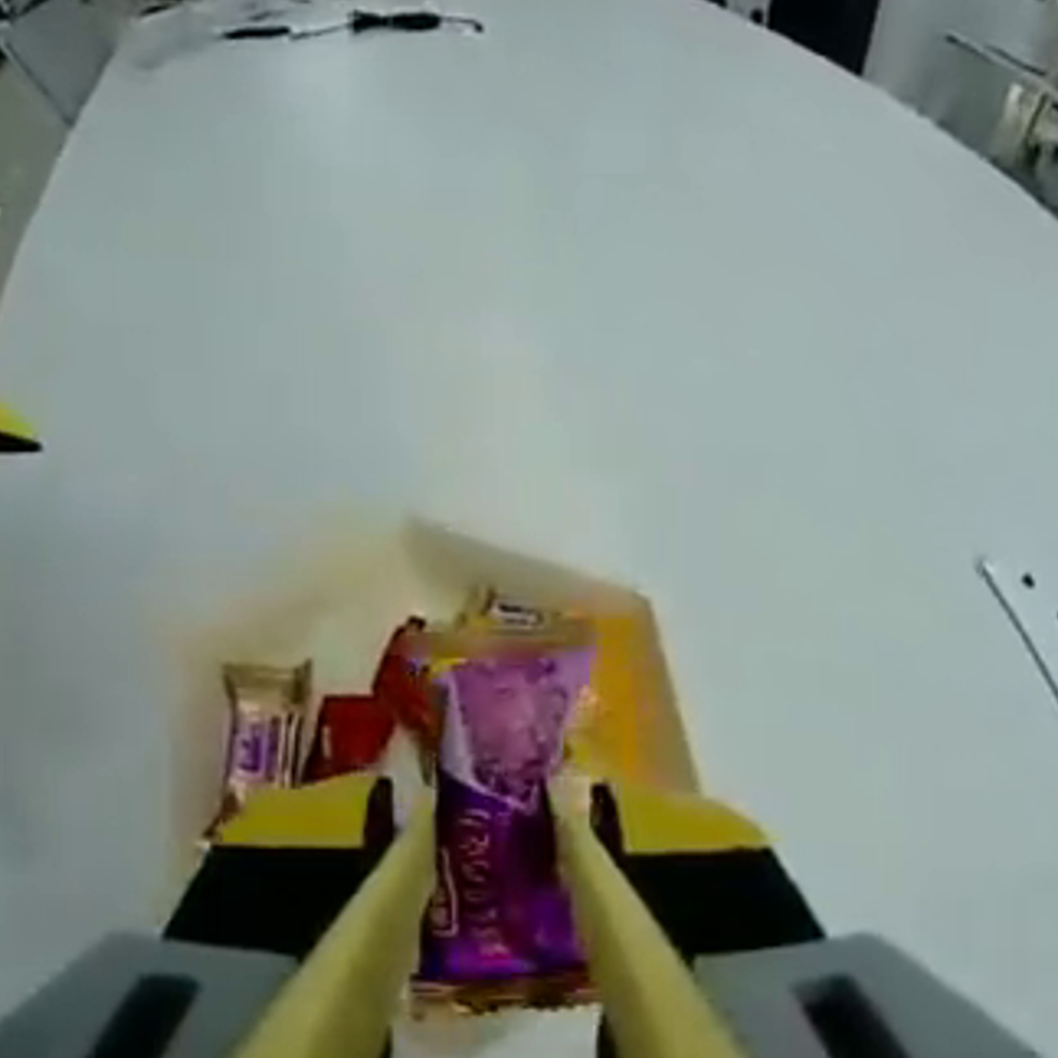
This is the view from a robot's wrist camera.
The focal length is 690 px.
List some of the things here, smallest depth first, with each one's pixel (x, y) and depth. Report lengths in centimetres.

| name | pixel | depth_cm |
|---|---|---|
| red snack package | [355, 732] | 25.2 |
| red snack package | [404, 689] | 26.0 |
| open cardboard box | [339, 607] | 29.8 |

